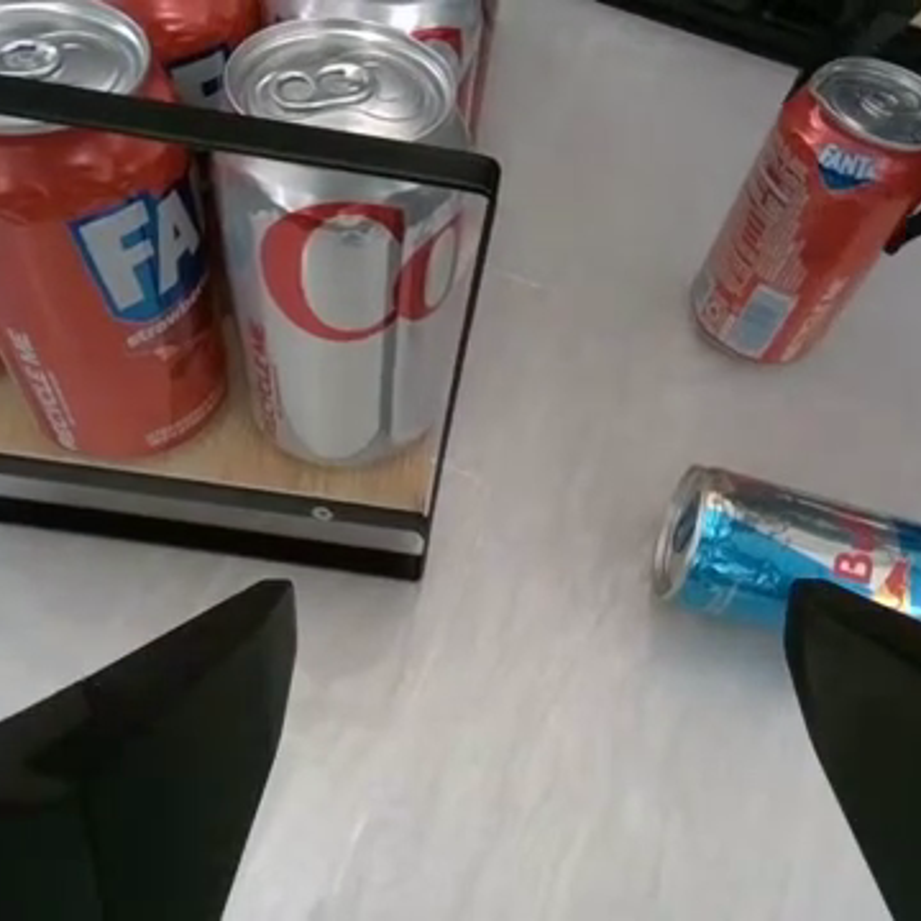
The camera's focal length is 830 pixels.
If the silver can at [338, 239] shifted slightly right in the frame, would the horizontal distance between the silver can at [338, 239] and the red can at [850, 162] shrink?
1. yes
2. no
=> 1
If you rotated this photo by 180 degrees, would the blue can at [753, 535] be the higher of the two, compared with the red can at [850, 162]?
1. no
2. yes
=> 2
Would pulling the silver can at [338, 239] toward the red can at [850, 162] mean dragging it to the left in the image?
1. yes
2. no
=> 2
